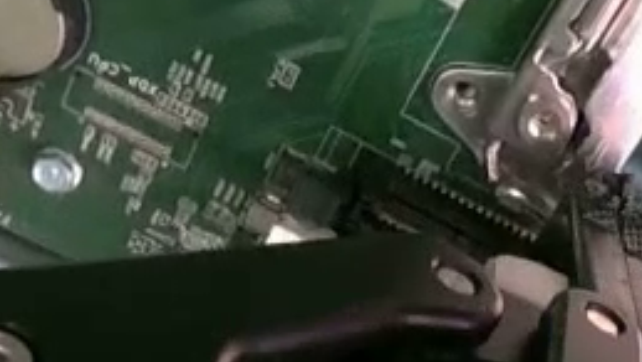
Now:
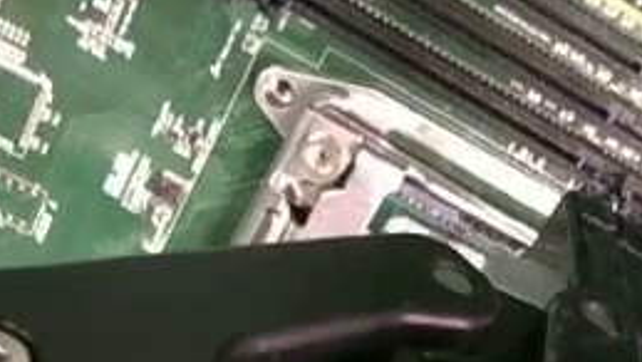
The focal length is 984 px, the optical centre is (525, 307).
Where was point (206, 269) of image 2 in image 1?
on the gripper
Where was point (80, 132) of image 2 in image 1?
out of view
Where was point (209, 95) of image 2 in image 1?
out of view
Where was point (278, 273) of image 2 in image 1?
on the gripper
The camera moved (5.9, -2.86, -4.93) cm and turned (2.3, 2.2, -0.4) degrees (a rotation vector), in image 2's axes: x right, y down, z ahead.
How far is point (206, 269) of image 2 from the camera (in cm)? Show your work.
Same point in image 1: it moves with the camera, so can't triangulate
Depth by eye: about 9.3 cm
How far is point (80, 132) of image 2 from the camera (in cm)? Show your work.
Same point in image 1: out of view, so can't triangulate
Depth by eye: about 18.6 cm
